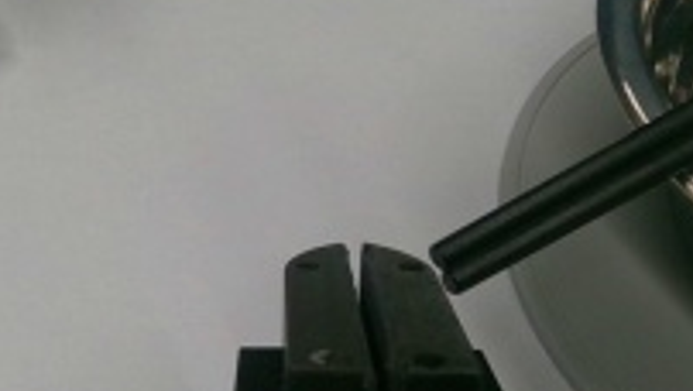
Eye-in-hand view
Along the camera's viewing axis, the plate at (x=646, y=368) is 15.7 centimeters out.
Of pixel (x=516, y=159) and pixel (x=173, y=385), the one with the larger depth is pixel (x=516, y=159).
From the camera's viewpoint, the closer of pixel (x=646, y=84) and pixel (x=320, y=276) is pixel (x=320, y=276).
